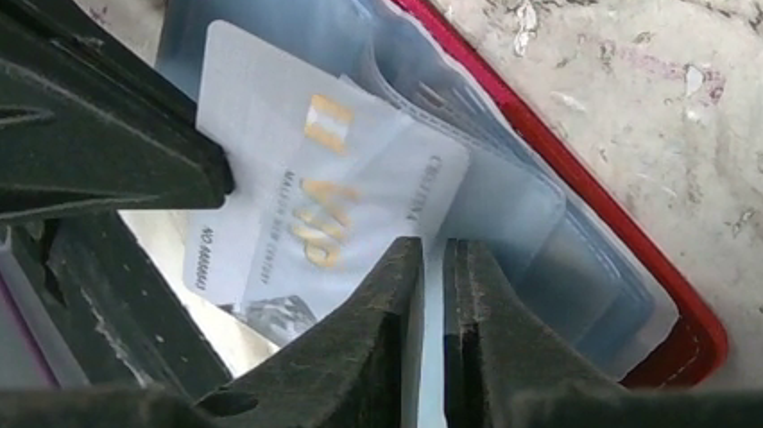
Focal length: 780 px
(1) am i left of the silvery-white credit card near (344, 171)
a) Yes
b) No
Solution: b
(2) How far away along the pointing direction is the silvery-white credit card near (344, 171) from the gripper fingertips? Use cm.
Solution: 1.4 cm
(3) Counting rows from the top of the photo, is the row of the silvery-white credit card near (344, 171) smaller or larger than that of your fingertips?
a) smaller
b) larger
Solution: a
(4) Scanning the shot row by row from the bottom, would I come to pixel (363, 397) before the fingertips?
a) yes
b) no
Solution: a
